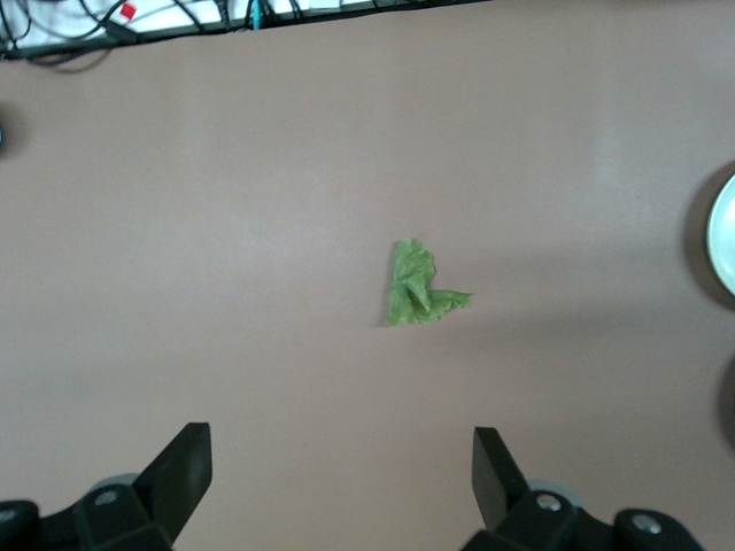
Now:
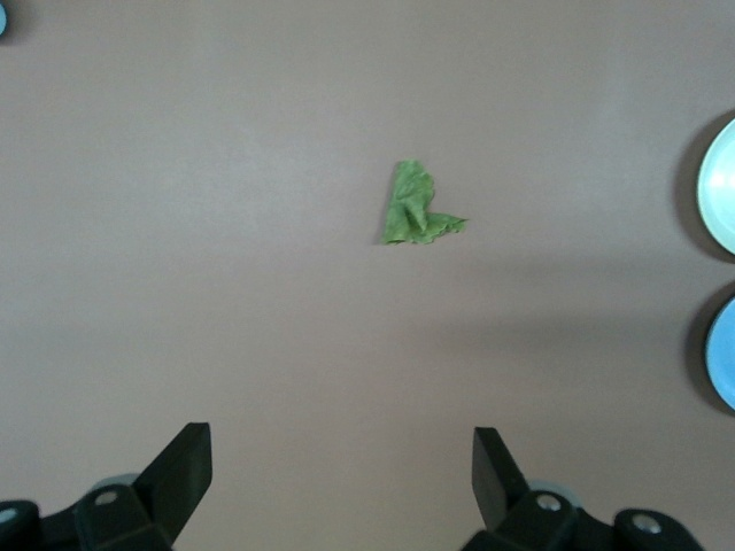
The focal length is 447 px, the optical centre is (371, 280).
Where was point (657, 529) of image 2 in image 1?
on the gripper
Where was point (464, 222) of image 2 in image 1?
[469, 297]
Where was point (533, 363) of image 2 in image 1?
[556, 437]
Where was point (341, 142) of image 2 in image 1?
[336, 227]
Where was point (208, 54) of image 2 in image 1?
[196, 151]
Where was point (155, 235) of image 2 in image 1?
[154, 334]
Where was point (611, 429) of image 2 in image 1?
[649, 503]
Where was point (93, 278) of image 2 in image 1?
[94, 382]
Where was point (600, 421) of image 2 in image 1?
[636, 495]
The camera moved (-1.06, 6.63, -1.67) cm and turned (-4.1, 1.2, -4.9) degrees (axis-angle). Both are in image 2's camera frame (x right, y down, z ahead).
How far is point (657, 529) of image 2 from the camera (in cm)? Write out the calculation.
Match in image 1: it moves with the camera, so can't triangulate
Estimated depth ~ 9.3 cm
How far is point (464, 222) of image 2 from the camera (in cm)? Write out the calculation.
Match in image 1: (469, 297)
Lens distortion: small
Without the rotation = (469, 297) rotated by (4.1, -1.2, 4.9) degrees = (459, 273)
Parallax in y = 273 - 222 = 51 px
Pixels from centre = 273 - 280 = -7 px
Depth = (focal length * move down - pixels from centre * move ahead) / parallax = (447 * 6.63 - (-7) * (-1.67)) / 51 = (2963.61 - 11.69) / 51 = 2951.92 / 51 = 57.9 cm
